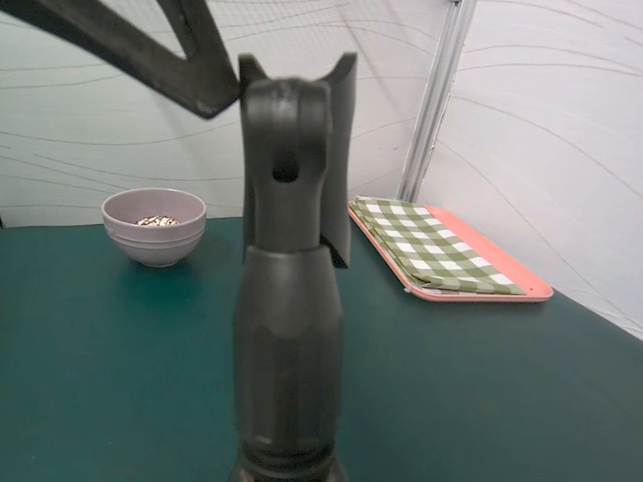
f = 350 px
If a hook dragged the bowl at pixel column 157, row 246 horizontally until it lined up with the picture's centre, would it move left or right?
Right
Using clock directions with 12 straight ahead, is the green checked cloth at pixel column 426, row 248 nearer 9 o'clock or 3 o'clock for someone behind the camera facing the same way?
3 o'clock
